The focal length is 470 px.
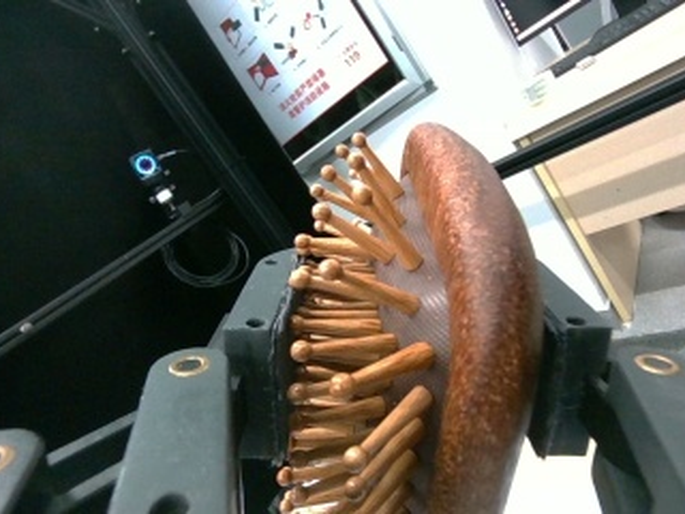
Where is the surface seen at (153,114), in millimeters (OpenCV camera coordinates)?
(-586, -442, 1456)

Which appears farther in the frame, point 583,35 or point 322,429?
point 583,35

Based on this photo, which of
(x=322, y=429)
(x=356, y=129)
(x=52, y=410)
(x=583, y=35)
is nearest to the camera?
(x=322, y=429)

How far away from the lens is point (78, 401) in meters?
1.18

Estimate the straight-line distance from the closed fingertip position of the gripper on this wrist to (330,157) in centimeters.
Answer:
148.8

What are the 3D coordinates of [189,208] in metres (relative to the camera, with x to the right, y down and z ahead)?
(-0.470, -0.149, 1.448)

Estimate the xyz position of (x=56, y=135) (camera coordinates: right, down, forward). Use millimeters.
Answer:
(-776, -329, 1281)

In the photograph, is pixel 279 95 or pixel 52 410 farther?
pixel 279 95

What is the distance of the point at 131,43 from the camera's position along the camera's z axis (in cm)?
134.2

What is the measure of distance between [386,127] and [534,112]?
0.43 m

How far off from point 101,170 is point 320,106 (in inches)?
26.31

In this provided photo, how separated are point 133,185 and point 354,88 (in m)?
0.71

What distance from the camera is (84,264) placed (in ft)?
4.14

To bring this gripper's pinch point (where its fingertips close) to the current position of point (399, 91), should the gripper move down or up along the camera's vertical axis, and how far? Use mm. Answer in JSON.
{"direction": "up", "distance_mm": 477}

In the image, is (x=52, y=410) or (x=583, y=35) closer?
(x=52, y=410)

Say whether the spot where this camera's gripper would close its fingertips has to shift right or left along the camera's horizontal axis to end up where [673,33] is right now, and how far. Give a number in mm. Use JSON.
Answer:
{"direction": "right", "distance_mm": 713}

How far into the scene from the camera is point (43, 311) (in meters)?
1.13

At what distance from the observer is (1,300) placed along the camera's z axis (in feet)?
3.68

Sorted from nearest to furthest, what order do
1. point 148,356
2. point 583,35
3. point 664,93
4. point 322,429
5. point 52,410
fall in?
point 322,429
point 664,93
point 52,410
point 148,356
point 583,35

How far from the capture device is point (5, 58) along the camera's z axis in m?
1.23

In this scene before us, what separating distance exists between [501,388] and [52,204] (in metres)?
1.43

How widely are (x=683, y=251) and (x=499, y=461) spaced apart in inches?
70.58

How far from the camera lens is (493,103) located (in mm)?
1243

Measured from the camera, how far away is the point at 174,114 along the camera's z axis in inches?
55.90

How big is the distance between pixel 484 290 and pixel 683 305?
1569 millimetres

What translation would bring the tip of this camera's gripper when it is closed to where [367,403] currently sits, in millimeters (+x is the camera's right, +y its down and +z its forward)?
(-8, 19, -31)

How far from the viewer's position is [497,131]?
4.129 ft
